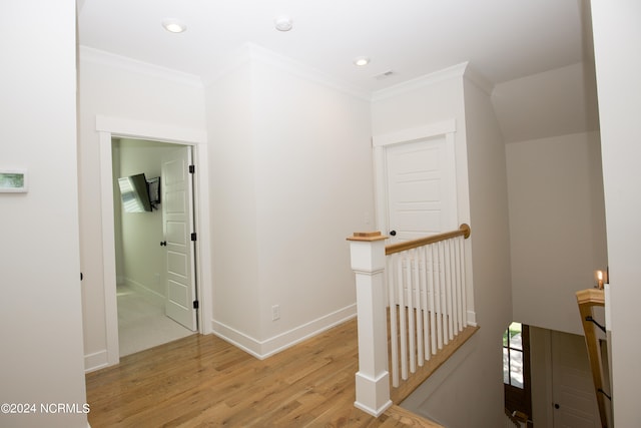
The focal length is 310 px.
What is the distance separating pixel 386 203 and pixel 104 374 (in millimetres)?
3271

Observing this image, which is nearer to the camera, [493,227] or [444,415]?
[444,415]

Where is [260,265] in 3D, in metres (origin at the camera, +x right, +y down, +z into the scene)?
(-0.52, 0.45, 2.75)

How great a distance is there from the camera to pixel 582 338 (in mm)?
5230

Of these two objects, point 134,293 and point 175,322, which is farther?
point 134,293

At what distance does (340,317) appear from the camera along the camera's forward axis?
3482 millimetres

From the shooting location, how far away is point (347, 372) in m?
2.47

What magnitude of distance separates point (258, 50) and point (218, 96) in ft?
2.16

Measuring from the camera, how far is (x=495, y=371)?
3734 millimetres

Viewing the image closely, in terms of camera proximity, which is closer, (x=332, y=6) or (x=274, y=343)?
(x=332, y=6)

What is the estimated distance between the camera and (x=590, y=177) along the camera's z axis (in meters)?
3.94

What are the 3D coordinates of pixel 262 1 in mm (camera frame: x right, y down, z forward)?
(-397, -1462, 2156)

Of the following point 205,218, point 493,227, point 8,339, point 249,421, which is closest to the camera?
point 8,339

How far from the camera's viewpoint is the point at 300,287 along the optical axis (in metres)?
3.09

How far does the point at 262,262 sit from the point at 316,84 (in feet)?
6.36

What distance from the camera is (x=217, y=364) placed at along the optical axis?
265cm

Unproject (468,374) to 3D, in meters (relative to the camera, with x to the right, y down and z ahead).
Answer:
(1.49, 1.62, 3.16)

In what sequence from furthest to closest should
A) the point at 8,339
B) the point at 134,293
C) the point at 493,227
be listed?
1. the point at 134,293
2. the point at 493,227
3. the point at 8,339

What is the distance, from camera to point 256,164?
9.00 feet

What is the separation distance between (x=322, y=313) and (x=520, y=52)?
10.7 feet

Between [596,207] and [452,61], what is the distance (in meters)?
2.62

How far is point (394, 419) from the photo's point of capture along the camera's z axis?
1.91 m

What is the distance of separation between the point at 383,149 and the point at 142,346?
11.2 feet
